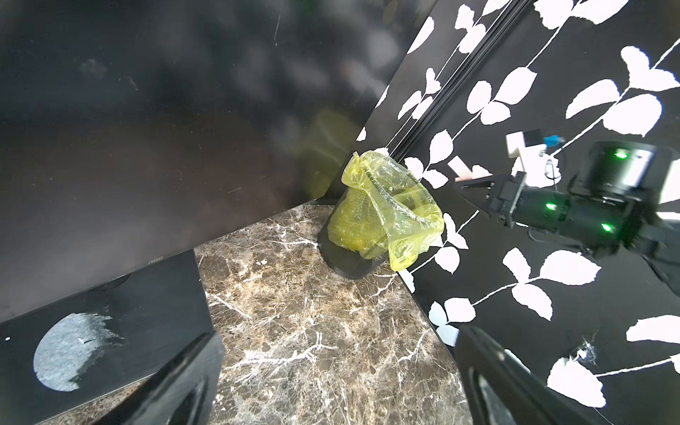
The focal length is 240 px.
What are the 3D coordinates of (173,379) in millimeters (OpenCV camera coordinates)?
(-45, 45, 67)

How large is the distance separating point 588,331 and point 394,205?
1.764 feet

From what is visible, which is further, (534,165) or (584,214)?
(534,165)

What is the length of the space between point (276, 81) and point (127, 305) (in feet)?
1.28

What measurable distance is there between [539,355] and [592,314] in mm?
156

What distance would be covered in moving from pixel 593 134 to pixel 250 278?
0.83m

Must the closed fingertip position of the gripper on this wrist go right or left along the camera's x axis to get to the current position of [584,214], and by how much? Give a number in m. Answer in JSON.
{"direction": "right", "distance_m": 0.326}

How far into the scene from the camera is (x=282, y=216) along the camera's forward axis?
681 mm

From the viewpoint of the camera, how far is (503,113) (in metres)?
0.66

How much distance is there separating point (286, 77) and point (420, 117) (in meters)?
0.69

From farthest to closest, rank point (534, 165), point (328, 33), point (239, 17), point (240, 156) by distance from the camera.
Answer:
point (534, 165), point (240, 156), point (328, 33), point (239, 17)

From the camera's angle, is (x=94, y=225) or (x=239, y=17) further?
(x=94, y=225)

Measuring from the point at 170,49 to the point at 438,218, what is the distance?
552mm

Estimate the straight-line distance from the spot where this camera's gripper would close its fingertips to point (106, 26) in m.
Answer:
0.18

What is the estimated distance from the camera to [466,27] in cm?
62.6

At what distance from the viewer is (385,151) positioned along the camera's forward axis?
0.85 metres

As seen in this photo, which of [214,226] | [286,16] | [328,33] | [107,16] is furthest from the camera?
[214,226]

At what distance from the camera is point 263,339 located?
446 millimetres

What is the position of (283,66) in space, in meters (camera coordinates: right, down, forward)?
(-0.045, -0.116, 0.209)

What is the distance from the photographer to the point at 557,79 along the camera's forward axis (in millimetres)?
580

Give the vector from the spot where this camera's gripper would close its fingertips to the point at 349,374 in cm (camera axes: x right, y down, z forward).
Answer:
(3.0, 27.4, 39.6)

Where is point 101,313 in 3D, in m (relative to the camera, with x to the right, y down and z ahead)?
(-0.335, 0.143, 0.341)

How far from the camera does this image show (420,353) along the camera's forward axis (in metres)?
0.63

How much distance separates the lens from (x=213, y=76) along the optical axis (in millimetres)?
174

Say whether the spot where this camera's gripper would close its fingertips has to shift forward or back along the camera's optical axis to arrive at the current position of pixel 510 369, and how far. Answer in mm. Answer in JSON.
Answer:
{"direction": "back", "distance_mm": 22}

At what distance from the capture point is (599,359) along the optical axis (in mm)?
535

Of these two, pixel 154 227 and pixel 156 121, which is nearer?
pixel 156 121
